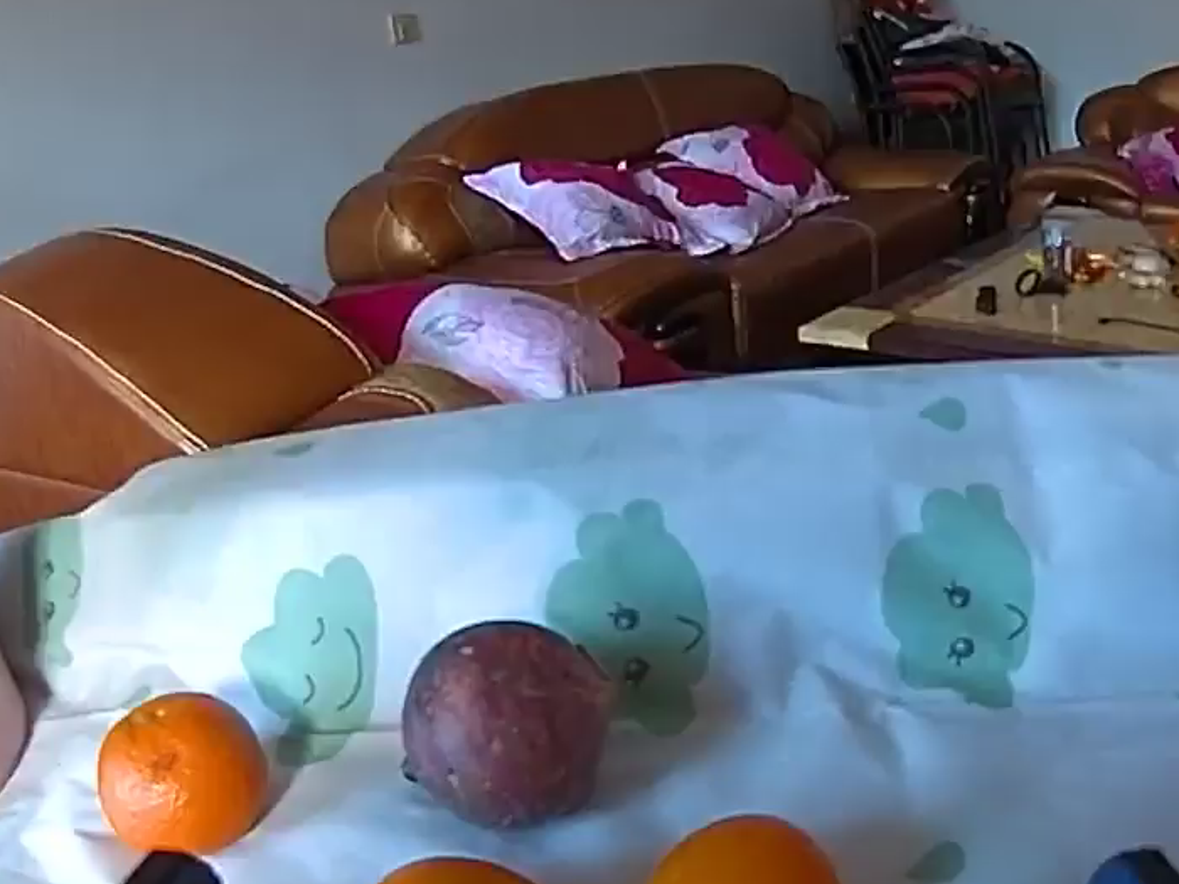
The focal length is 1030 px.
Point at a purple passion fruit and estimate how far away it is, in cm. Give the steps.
Position in the image: (504, 723)
Endpoints: (480, 825), (529, 624)
Apparent span = √((529 - 480)² + (825 - 624)²) = 207 px
Physical span ≈ 4.8 cm
Depth = focal length × physical span / apparent span = 1030 × 4.8 / 207 = 23.9 cm
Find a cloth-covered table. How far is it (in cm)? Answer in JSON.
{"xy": [851, 507], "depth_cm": 27.8}
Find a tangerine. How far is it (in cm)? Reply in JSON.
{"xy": [181, 773], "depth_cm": 23.2}
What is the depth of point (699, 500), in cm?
28.3
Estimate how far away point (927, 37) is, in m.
3.618
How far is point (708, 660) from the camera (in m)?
0.280
